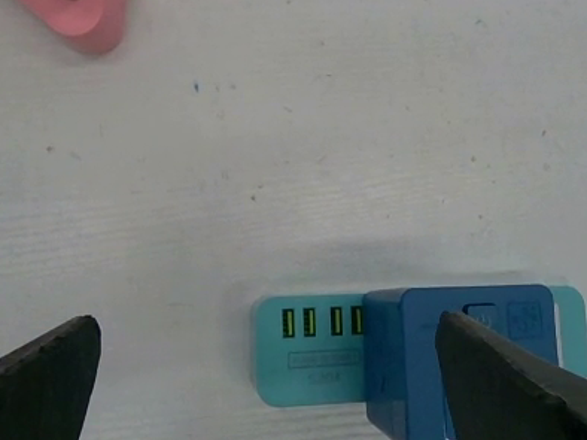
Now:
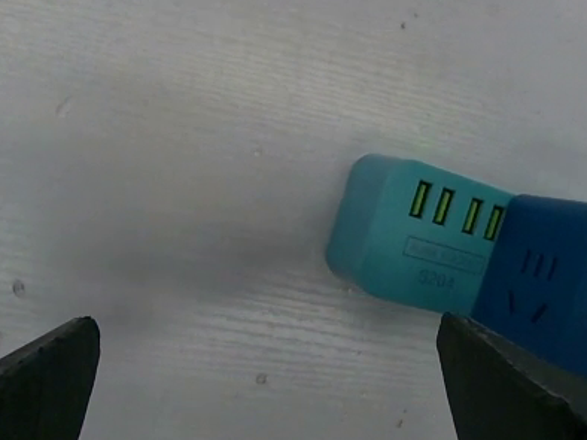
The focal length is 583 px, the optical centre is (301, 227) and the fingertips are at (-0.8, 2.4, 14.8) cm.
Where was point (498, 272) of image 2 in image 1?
[368, 357]
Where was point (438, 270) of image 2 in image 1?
[324, 371]
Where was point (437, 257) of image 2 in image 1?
[318, 361]
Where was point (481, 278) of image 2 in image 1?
[361, 365]
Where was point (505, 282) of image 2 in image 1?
[370, 365]
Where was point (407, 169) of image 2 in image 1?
[268, 305]
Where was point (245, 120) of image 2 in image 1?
[159, 305]
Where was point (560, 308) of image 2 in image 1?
[390, 377]
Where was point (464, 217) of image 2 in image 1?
[329, 324]
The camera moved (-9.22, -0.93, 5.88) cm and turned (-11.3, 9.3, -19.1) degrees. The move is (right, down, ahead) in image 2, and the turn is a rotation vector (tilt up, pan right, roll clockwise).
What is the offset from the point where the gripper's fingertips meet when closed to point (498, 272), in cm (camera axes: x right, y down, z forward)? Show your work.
Match in image 1: (368, 357)
Lens distortion: small
With the camera's turn undone = (368, 357) rotated by (11.3, -9.3, 19.1) degrees = (248, 240)
Shift in x = 248 - 498 = -250 px
Pixels from centre = 248 - 301 = -53 px
Depth = (focal length * move right - pixels from centre * move ahead) / shift = (583 * (-9.22) - (-53) * 5.88) / (-250) = (-5375.26 - (-311.64)) / (-250) = -5063.62 / (-250) = 20.3 cm
Right of the camera = (x - centre x) * depth / focal length = (498 - 301) * 20.3 / 583 = 6.9 cm
Down from the camera = (y - centre y) * depth / focal length = (272 - 227) * 20.3 / 583 = 1.6 cm
From the fingertips = (right, down, depth) - fingertips = (6.9, 1.6, 20.3) - (-0.8, 2.4, 14.8) = (7.7, -0.8, 5.5) cm
Between the fingers? no
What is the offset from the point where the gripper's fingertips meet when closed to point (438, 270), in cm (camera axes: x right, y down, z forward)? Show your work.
Match in image 1: (324, 371)
Lens distortion: small
With the camera's turn undone = (324, 371) rotated by (11.3, -9.3, 19.1) degrees = (202, 240)
Shift in x = 202 - 438 = -236 px
Pixels from centre = 202 - 301 = -99 px
Depth = (focal length * move right - pixels from centre * move ahead) / shift = (583 * (-9.22) - (-99) * 5.88) / (-236) = (-5375.26 - (-582.12)) / (-236) = -4793.14 / (-236) = 20.3 cm
Right of the camera = (x - centre x) * depth / focal length = (438 - 301) * 20.3 / 583 = 4.8 cm
Down from the camera = (y - centre y) * depth / focal length = (270 - 227) * 20.3 / 583 = 1.5 cm
From the fingertips = (right, down, depth) - fingertips = (4.8, 1.5, 20.3) - (-0.8, 2.4, 14.8) = (5.6, -0.9, 5.5) cm
Between the fingers? no
